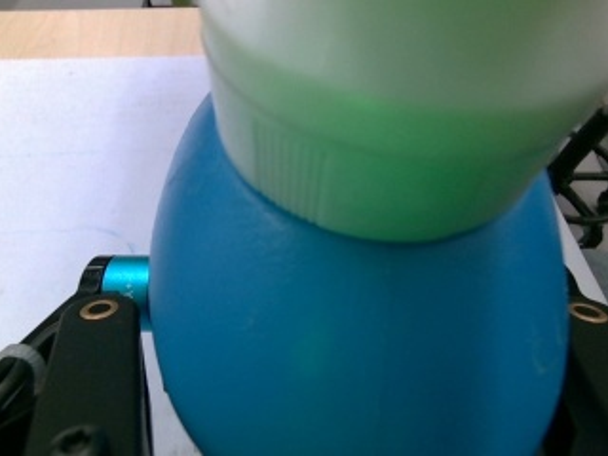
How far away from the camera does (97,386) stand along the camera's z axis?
0.200 feet

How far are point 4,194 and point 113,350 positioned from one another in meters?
0.291

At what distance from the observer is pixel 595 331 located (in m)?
0.079

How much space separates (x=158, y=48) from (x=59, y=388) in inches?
16.65

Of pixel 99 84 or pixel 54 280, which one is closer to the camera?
pixel 54 280

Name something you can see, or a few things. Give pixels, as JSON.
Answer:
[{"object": "blue bottle", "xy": [354, 333]}]

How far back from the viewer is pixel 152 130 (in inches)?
13.44

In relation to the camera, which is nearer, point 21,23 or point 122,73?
point 122,73

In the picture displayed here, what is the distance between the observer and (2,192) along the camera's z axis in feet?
0.945

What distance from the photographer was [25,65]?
377 millimetres

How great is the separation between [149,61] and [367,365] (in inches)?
16.42

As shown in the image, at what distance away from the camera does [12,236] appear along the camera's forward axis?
269 mm

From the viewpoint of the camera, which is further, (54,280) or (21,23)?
(21,23)

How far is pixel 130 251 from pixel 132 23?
0.297m

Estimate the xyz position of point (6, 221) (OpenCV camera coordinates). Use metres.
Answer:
(-0.207, -0.005, 0.275)

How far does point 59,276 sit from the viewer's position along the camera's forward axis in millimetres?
256

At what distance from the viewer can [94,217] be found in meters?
0.285

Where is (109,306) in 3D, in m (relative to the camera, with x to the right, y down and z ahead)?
(-0.039, 0.016, 0.081)
